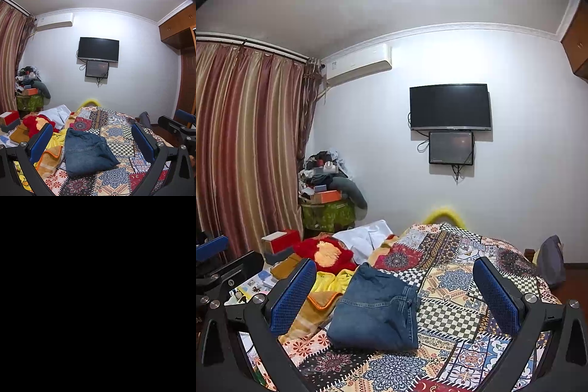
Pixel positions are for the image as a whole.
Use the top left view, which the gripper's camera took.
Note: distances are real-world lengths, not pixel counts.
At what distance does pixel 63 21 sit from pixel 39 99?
5.554 ft

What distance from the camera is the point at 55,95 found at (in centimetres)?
179.8

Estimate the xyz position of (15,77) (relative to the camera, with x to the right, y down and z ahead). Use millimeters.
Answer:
(-1770, -456, 1423)

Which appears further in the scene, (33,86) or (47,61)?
(47,61)

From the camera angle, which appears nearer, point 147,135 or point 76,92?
point 147,135

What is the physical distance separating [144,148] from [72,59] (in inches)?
73.03

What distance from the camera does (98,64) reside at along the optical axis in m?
1.62

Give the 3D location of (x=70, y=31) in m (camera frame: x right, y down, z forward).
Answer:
(-0.558, -1.368, 1.541)

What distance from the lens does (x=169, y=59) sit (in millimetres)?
1673

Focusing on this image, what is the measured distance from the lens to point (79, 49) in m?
1.57

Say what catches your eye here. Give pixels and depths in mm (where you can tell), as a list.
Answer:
- white garment [56,113]: 1043 mm
- patchwork bedspread [122,136]: 617 mm
- wardrobe [189,75]
- wall TV [98,49]: 1580 mm
- cluttered stand [30,96]: 1301 mm

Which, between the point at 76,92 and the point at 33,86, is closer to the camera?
the point at 33,86

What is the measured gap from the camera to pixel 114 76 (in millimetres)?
1747

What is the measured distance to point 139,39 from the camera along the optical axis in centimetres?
158.9

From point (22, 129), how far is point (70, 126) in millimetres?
456

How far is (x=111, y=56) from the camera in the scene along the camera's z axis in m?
1.61

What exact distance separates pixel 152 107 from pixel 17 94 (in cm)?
277.9

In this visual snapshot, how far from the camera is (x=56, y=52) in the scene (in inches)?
63.99
